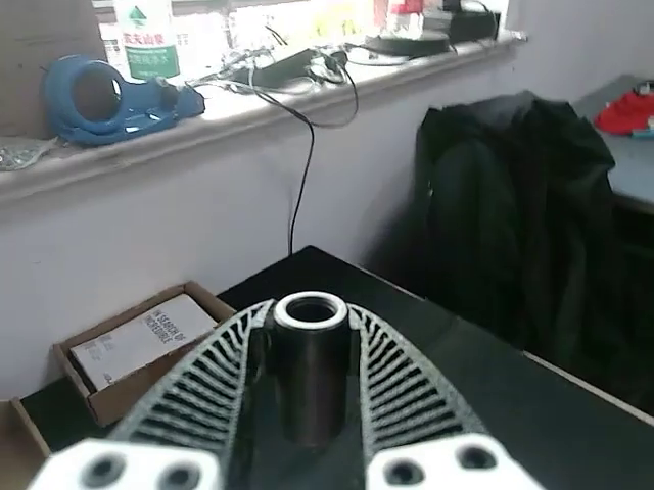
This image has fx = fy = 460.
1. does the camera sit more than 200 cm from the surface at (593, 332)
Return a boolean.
false
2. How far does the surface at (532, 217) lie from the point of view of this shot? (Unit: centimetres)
83.9
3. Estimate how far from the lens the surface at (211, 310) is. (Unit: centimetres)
58.1
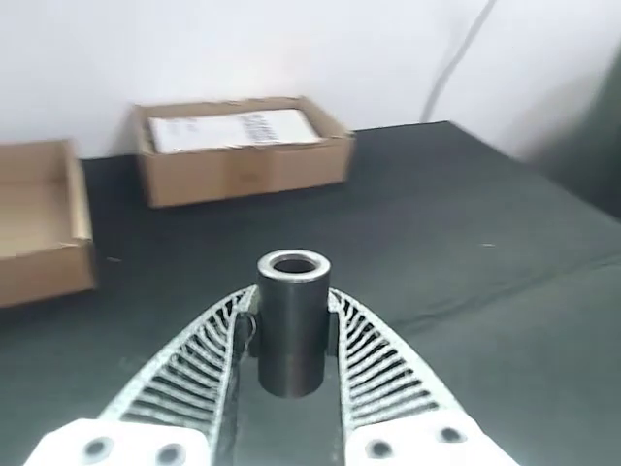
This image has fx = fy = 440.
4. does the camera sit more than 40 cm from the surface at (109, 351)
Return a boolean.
false
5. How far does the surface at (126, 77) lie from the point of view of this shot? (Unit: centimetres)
40.7
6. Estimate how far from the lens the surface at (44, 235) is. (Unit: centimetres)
33.8
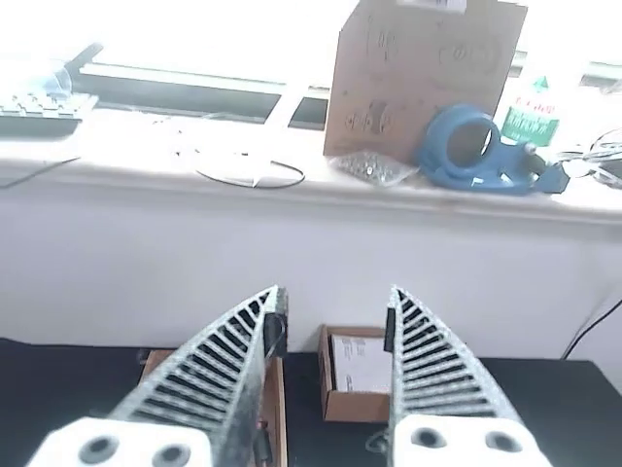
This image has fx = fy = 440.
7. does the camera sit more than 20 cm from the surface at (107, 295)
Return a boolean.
true
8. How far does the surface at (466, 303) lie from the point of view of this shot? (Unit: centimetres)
56.8
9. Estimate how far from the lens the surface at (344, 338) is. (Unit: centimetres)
56.5
